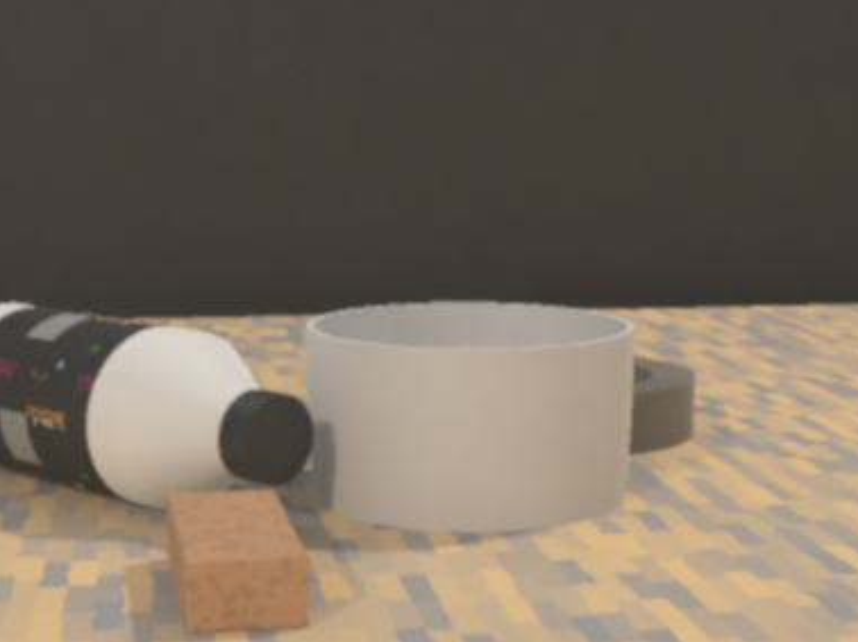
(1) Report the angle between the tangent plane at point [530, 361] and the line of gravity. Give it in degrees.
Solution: 1°
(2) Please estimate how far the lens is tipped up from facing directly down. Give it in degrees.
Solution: 82°
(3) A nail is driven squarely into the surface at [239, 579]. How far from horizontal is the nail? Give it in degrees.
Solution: 0°
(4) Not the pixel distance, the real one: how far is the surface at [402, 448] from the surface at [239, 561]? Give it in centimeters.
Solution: 11.6 centimetres
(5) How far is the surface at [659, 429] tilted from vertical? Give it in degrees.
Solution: 0°
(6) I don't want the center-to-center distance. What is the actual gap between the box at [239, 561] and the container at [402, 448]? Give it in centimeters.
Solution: 4.6 centimetres
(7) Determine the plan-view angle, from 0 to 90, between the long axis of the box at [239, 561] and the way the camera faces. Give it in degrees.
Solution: 12°
